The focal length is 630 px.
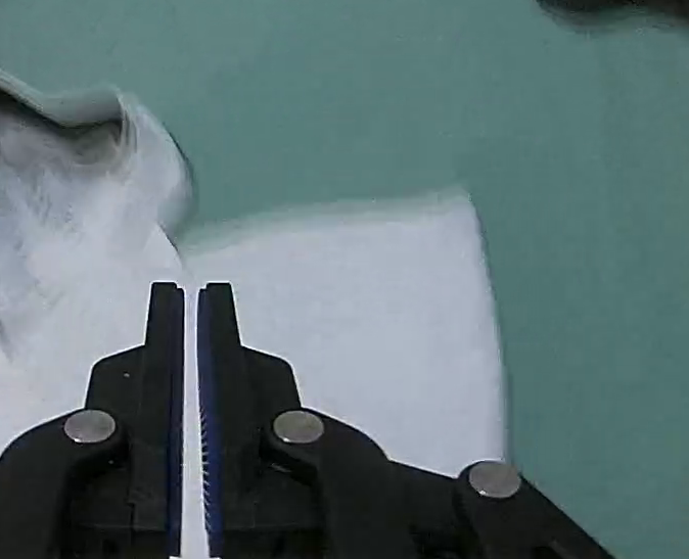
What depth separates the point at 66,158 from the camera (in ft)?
1.230

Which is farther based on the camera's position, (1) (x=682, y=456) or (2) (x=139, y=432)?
(1) (x=682, y=456)

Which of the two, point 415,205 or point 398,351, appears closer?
point 398,351

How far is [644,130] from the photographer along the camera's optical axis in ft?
0.773

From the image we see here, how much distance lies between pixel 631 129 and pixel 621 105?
0.016m

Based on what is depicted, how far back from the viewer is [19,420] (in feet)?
0.862

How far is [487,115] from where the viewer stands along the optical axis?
0.278 metres

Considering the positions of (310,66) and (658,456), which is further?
(310,66)

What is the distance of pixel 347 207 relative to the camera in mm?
278

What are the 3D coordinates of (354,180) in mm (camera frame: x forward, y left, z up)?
(287, -5, 45)

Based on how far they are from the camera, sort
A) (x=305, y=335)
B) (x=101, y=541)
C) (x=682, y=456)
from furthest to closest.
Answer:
(x=305, y=335) → (x=682, y=456) → (x=101, y=541)

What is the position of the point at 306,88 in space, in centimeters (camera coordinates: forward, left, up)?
(34.6, 2.0, 10.8)

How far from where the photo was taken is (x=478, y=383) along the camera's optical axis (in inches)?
8.01

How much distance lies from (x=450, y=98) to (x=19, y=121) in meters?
0.281

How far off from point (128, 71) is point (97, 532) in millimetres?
451

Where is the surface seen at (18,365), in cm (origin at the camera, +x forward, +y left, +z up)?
(28.6, 16.0, -4.9)

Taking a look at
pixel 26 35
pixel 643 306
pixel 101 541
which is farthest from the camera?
pixel 26 35

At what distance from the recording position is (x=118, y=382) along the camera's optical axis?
9.7 centimetres

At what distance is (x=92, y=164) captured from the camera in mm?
364

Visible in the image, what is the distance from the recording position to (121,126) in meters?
0.335

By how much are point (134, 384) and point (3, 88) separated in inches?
12.87

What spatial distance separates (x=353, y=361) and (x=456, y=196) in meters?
0.083
